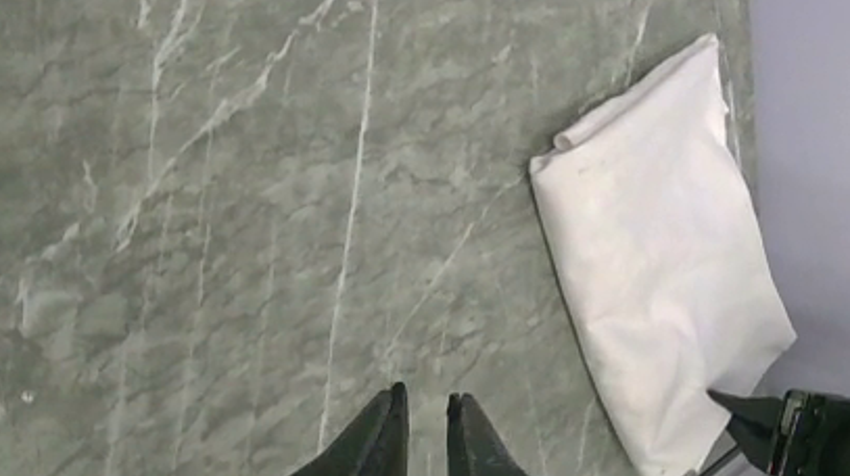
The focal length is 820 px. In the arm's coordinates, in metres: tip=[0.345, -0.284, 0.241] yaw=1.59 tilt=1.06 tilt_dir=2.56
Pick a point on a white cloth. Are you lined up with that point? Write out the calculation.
White cloth: at (644, 203)
Going straight down, the gripper lands at: (27, 321)
Gap right in the image ≈ 0.370 m
Gap up in the image ≈ 0.058 m
Image right, in the arm's axes = (cos(yaw), sin(yaw)) = (cos(1.59), sin(1.59)) = (-0.019, 1.000)
Image up, in the arm's axes = (-sin(yaw), cos(yaw)) = (-1.000, -0.019)
Move = gap right × image right + gap up × image up = 0.370 × (-0.019, 1.000) + 0.058 × (-1.000, -0.019) = (-0.065, 0.369) m
Goal = tip + move = (0.345, -0.284) + (-0.065, 0.369) = (0.280, 0.085) m
Length of the move = √((-0.065)² + 0.369²) = 0.375 m
Lined up (within 0.02 m)? 0.375 ≥ 0.02, so no
